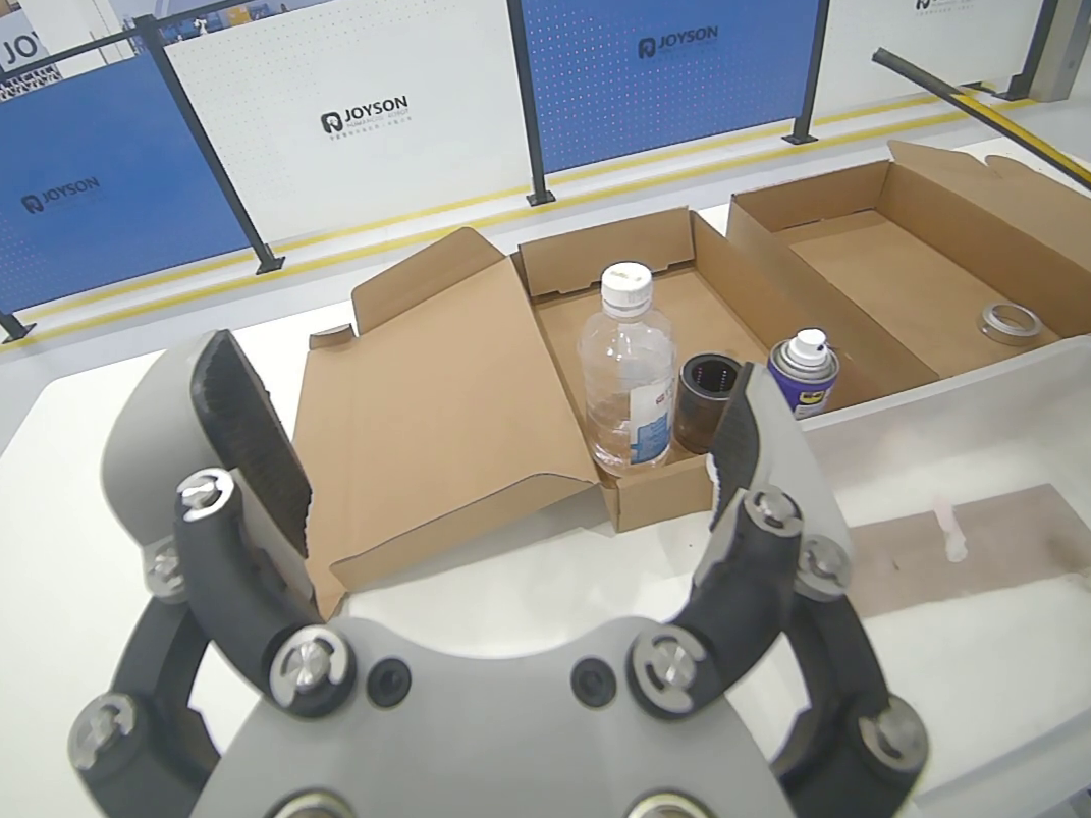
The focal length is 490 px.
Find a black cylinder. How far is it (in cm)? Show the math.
Position in the image: (704, 415)
Edges: (680, 445), (717, 353)
Apparent size = sqrt((717 - 680)**2 + (445 - 353)**2) = 99 px
True size ~ 8.1 cm
Distance = focal length * true size / apparent size = 490 * 8.1 / 99 = 40.1 cm
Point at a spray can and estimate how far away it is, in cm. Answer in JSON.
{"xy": [803, 374], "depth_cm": 32.3}
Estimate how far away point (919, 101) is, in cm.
257.5
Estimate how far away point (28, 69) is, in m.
1.925
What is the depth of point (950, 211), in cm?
50.5
